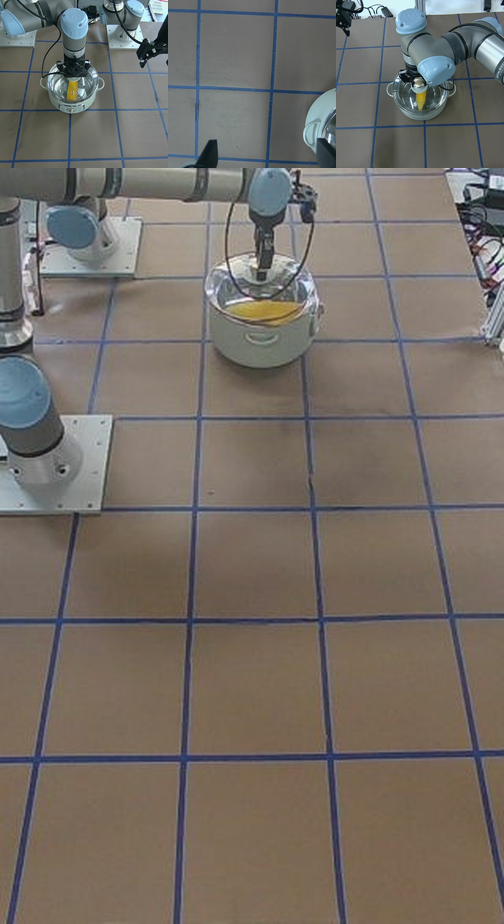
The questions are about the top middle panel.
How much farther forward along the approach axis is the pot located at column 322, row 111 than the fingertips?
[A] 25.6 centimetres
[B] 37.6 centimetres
A

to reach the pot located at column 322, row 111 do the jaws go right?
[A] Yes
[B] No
A

